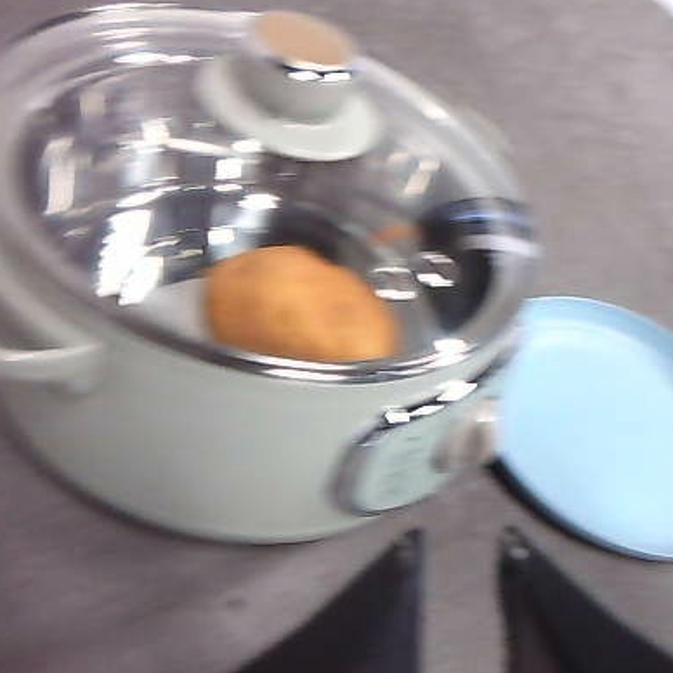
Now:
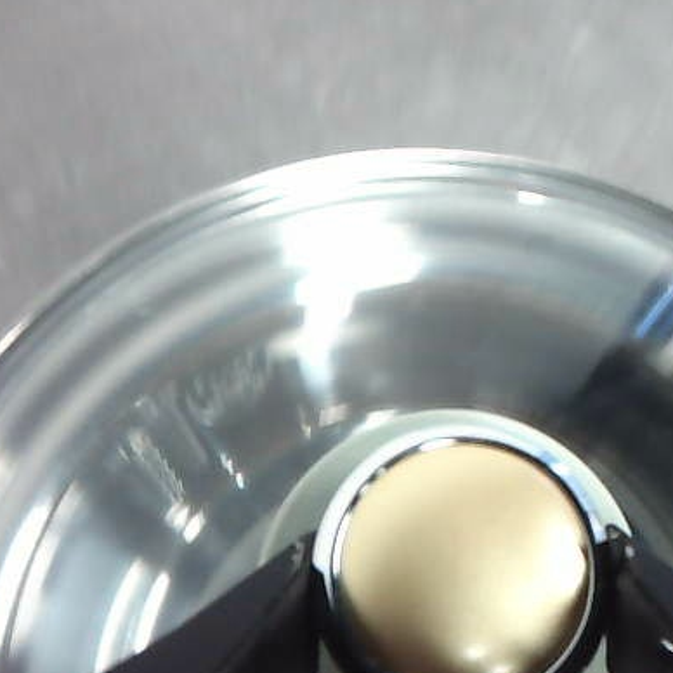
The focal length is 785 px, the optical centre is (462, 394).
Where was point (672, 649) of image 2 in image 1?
on the gripper
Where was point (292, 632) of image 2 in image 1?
on the gripper
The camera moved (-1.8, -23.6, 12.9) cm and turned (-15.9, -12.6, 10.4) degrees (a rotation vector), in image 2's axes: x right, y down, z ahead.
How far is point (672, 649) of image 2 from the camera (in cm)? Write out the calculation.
In image 1: it moves with the camera, so can't triangulate
Depth by eye ≈ 9.3 cm
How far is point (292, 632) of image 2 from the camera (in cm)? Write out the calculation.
In image 1: it moves with the camera, so can't triangulate
Depth by eye ≈ 10.5 cm
